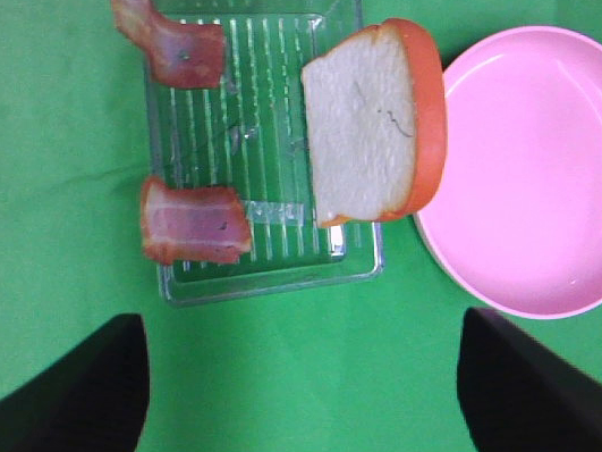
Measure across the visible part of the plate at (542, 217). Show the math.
Real span ≈ 20.6 cm
Edge pixels: (518, 315), (575, 32)
Span in pixels = √((575 - 518)² + (315 - 32)²) = 289 px
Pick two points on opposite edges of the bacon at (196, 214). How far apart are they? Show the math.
Real span ≈ 4.6 cm
Edge pixels: (196, 189), (196, 260)
Span in pixels = 260 - 189 = 71 px
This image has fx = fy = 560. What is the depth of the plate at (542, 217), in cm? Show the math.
Depth = focal length × real span / span in pixels = 560 × 20.6 / 289 = 39.9 cm
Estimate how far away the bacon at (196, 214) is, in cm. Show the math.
Depth = focal length × real span / span in pixels = 560 × 4.6 / 71 = 36.3 cm
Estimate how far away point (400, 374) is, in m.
0.399
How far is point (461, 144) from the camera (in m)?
0.408
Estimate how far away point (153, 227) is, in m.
0.285
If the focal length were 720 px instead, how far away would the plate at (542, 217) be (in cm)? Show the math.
Depth = focal length × real span / span in pixels = 720 × 20.6 / 289 = 51.3 cm
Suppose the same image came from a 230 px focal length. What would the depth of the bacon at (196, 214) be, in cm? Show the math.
Depth = focal length × real span / span in pixels = 230 × 4.6 / 71 = 14.9 cm
